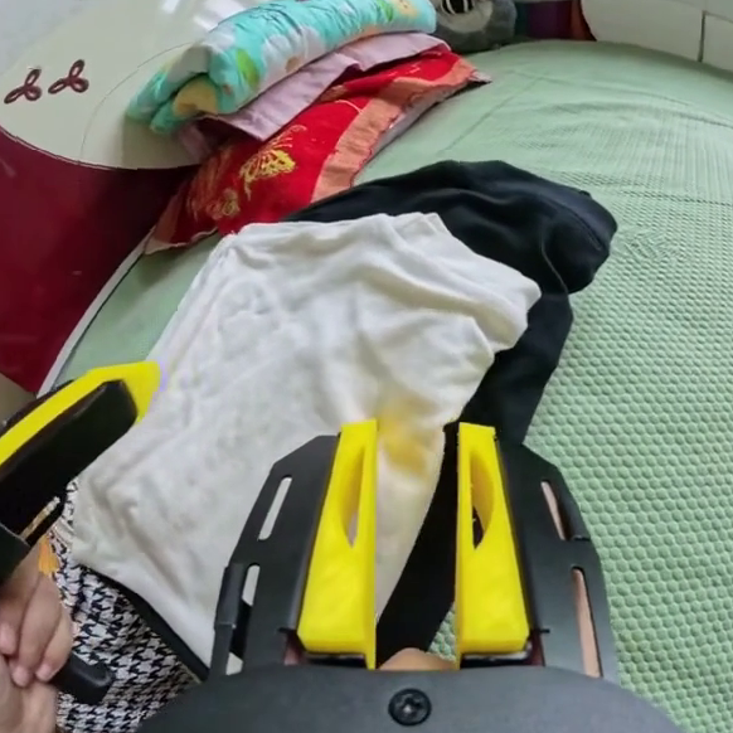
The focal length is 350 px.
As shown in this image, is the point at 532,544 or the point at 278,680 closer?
the point at 278,680

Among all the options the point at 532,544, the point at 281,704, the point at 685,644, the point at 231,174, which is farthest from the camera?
the point at 231,174

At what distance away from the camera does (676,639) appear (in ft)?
0.35

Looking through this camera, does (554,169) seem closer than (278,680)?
No

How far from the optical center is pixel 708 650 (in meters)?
0.09

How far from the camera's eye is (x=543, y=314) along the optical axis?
19.6cm

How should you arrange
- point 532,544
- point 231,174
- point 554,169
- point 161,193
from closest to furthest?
point 532,544 < point 554,169 < point 231,174 < point 161,193

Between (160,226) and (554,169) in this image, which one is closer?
(554,169)

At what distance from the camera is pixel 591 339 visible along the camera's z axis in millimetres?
227

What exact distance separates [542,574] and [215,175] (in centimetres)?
75.2

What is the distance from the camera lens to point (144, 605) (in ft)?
0.71

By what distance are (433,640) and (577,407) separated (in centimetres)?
17.9

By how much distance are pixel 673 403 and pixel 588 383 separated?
0.06 meters

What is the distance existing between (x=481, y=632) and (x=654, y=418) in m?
0.21

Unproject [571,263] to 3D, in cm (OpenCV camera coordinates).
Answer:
(12.8, -7.2, 20.2)

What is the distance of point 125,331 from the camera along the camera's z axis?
61.1 centimetres

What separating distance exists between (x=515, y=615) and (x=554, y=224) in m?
0.23

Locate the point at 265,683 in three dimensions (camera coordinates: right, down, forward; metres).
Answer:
(-0.019, 0.049, 0.041)

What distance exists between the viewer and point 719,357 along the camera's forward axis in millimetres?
178

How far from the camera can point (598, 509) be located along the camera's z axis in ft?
0.56

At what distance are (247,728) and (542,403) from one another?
0.23 meters

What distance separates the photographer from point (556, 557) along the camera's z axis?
0.06 metres

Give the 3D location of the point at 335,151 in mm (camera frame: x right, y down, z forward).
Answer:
(-58, -345, 528)
